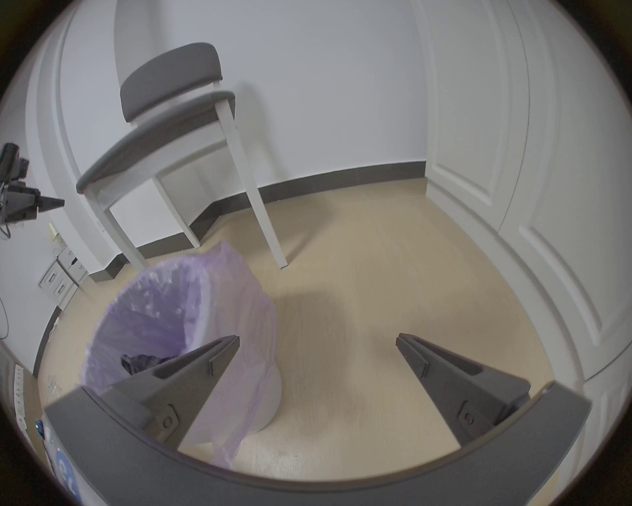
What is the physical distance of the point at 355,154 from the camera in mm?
714

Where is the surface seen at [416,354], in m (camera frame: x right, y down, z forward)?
(0.048, 0.048, 0.067)

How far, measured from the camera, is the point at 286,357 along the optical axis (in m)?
0.293

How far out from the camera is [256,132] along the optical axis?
0.635m

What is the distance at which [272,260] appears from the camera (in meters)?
0.513

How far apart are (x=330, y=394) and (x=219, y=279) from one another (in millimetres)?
253

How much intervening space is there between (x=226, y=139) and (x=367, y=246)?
0.428 metres

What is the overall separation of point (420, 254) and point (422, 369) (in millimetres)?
426

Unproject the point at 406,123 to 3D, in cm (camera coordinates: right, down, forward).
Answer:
(41.5, -59.6, 60.0)

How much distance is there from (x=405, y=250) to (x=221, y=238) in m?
0.715

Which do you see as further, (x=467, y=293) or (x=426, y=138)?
(x=426, y=138)

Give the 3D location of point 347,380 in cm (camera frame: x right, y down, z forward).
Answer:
(5.3, 21.3, 24.5)

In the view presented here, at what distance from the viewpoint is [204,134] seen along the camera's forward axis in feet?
0.775

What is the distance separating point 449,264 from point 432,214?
9.65 inches

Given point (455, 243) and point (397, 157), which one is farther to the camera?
point (397, 157)

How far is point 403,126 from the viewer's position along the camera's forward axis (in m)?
0.609

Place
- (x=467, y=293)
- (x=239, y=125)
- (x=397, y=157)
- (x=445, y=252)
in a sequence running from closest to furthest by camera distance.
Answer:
1. (x=467, y=293)
2. (x=445, y=252)
3. (x=239, y=125)
4. (x=397, y=157)

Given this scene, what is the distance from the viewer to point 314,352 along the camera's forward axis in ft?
0.962

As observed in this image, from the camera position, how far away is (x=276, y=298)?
40.6cm

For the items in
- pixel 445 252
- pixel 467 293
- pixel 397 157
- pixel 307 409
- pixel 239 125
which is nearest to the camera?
pixel 307 409

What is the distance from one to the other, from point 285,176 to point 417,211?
60.9 centimetres

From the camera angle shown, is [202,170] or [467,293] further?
[202,170]

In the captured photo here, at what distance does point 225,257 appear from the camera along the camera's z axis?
182 mm
